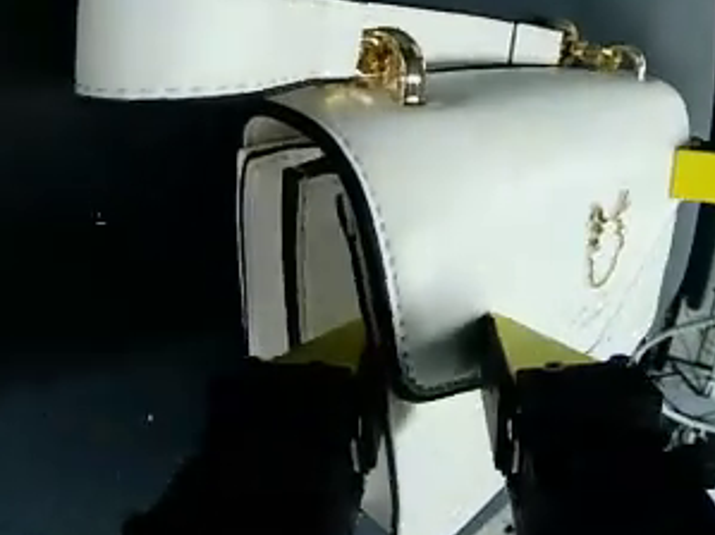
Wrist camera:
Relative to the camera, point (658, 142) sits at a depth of 16.7 cm.
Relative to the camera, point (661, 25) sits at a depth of 31.2 cm.
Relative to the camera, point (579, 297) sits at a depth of 14.2 cm.
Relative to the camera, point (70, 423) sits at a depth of 11.4 cm.
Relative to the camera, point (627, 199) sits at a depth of 15.1 cm.
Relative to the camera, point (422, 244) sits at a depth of 9.1 cm.
